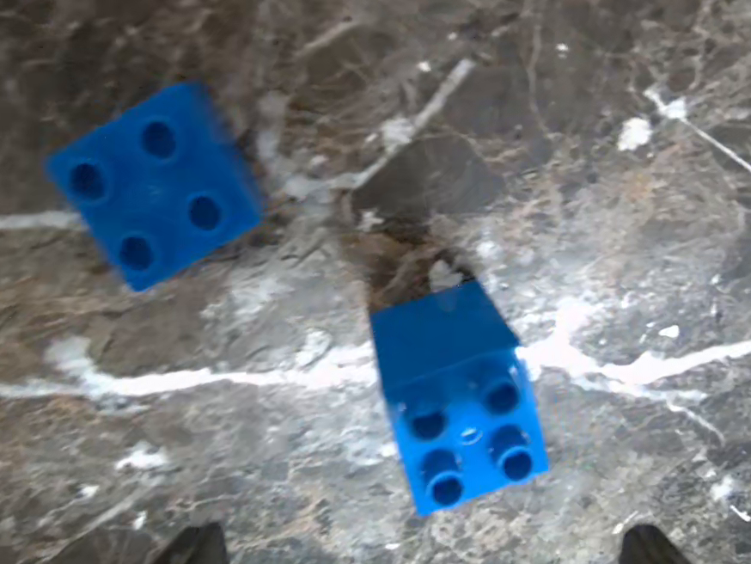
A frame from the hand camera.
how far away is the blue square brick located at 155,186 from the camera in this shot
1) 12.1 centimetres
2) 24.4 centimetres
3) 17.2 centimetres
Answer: 1
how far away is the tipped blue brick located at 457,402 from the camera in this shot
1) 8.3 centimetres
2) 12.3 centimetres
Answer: 2
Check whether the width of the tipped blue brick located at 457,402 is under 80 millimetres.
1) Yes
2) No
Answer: 1
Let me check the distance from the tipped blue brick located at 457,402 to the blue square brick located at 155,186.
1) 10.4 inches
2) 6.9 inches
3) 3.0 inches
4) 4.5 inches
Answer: 3
